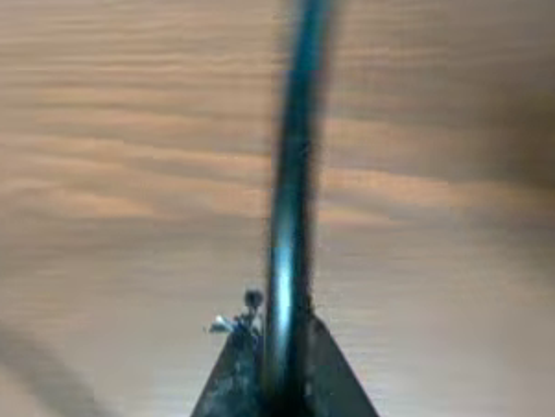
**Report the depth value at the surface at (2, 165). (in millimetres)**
331 mm.

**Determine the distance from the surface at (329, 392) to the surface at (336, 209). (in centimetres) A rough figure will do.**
21 cm.

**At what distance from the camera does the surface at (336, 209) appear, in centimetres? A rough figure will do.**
28 cm.

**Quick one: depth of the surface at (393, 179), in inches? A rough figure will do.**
11 in.

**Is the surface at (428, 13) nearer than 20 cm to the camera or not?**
No.

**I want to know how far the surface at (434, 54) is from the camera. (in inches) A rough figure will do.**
11 in.

